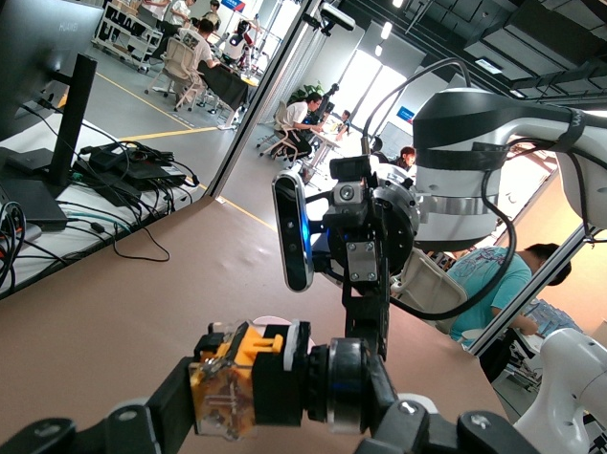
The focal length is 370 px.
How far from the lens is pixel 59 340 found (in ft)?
1.93

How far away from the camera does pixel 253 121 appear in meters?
1.32

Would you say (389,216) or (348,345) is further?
(389,216)

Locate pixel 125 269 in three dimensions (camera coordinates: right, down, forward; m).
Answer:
(-0.393, 0.093, 0.819)

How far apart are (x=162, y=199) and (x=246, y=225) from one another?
1.061ft

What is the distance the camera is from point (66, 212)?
0.88 metres

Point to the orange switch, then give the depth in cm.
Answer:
(248, 380), 12.4 cm

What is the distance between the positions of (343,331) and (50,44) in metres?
0.99

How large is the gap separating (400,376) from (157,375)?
682 millimetres

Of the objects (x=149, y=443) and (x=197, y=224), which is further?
(x=197, y=224)

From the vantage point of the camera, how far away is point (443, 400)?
41.01 inches

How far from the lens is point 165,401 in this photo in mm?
120

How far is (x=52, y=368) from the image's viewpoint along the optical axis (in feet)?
1.79

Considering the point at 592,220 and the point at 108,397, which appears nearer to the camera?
the point at 592,220

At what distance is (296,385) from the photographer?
123 millimetres

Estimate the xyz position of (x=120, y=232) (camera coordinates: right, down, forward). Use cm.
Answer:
(-46.1, 1.4, 93.2)

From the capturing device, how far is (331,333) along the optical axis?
1.04m

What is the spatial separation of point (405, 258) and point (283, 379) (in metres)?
0.26
